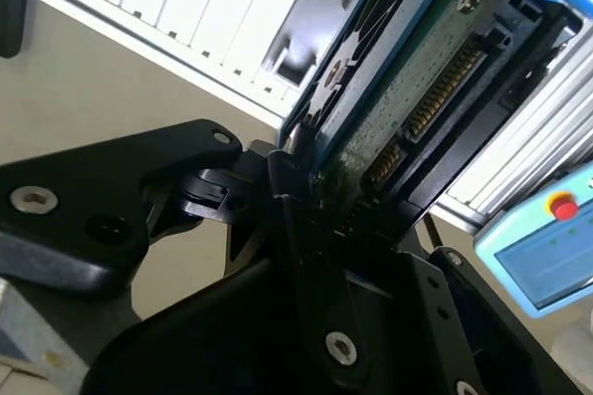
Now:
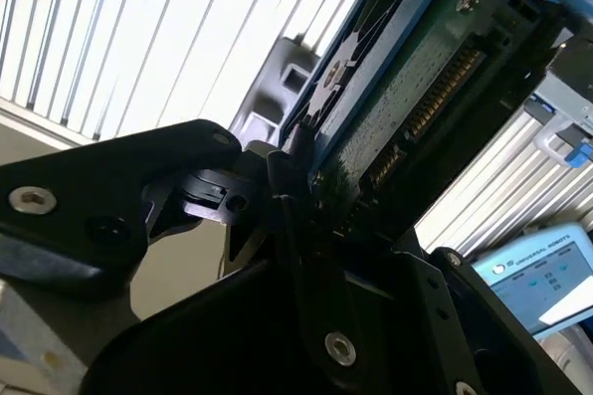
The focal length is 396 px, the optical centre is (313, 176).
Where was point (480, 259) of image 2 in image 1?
[568, 172]
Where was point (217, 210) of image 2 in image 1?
moved
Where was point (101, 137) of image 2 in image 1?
[140, 16]
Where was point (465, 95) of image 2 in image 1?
moved
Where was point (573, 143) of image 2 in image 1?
out of view
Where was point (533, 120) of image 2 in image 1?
out of view
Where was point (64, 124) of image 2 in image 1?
out of view
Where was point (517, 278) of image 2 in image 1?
out of view
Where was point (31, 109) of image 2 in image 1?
out of view
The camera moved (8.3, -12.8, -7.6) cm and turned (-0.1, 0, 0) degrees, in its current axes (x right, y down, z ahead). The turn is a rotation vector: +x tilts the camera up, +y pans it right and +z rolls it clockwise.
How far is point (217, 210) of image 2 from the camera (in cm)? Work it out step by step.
In image 1: it moved, so can't triangulate
Depth: about 11.0 cm
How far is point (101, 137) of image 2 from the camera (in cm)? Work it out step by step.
In image 1: (140, 16)
Lens distortion: small
Corrected for the turn = (140, 16) rotated by (0.1, 0, 0) degrees = (140, 15)
Disparity in y = 15 - 137 = -122 px
Pixels from centre = 15 - 176 = -161 px
Depth = (focal length * move down - pixels from centre * move ahead) / disparity = (396 * (-12.8) - (-161) * (-7.6)) / (-122) = (-5068.8 - 1223.6) / (-122) = -6292.4 / (-122) = 51.6 cm
